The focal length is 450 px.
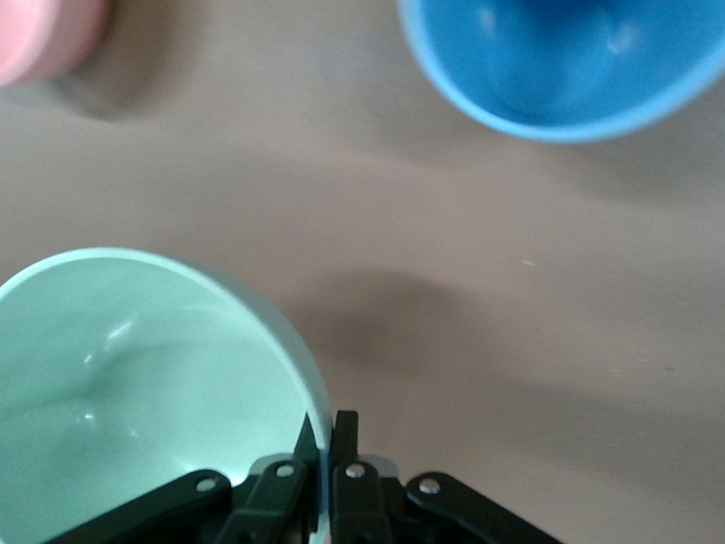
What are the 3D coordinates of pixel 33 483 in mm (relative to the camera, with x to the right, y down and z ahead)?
(-120, 77, 161)

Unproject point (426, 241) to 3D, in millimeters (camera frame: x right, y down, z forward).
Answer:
(34, -16, 236)

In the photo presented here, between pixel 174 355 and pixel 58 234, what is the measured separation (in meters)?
0.207

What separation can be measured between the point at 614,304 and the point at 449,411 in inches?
4.10

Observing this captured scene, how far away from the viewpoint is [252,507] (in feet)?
0.321

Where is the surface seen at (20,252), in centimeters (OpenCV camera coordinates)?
(-25.7, -1.5, 33.5)

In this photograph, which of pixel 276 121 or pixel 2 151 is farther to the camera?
pixel 2 151

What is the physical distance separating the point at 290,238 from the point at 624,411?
7.88 inches

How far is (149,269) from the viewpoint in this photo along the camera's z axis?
15.3cm

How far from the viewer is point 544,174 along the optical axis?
21.1cm

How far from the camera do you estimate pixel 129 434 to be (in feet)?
0.602

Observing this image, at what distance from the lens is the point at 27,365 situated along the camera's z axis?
0.155 metres

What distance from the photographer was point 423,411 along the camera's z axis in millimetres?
260

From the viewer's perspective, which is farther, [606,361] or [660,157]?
[606,361]

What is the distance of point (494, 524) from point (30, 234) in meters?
0.367

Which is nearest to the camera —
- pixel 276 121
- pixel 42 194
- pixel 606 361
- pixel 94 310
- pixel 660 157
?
pixel 94 310

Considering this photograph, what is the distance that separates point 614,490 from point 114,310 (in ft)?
0.849

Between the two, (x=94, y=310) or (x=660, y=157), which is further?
(x=660, y=157)

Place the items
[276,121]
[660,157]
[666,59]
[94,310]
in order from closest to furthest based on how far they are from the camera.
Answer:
[666,59], [94,310], [660,157], [276,121]

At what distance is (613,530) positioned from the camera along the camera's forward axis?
243 millimetres

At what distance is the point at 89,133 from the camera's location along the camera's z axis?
28.8 cm

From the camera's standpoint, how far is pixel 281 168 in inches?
9.94

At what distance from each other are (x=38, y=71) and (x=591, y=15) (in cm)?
27.4
